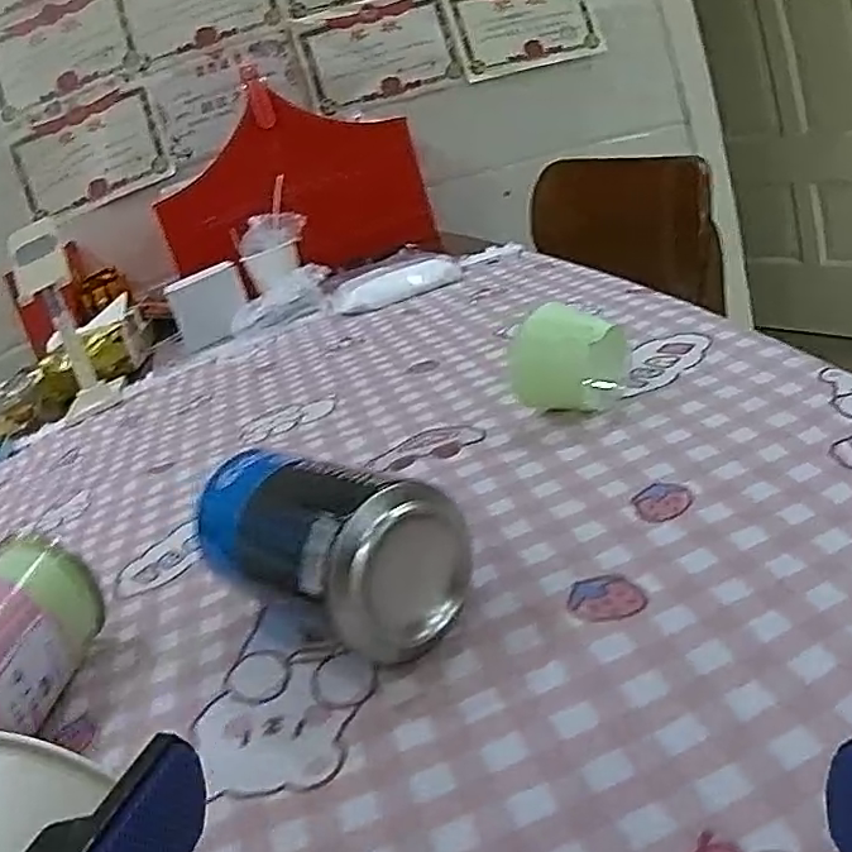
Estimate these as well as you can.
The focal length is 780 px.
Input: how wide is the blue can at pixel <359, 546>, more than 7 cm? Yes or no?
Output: No.
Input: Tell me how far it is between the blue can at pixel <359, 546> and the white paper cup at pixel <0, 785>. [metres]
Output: Around 0.139 m.
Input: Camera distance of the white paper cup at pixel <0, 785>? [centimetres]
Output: Its depth is about 15.1 cm.
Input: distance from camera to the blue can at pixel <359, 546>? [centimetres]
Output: The blue can at pixel <359, 546> sits about 25.6 cm away.
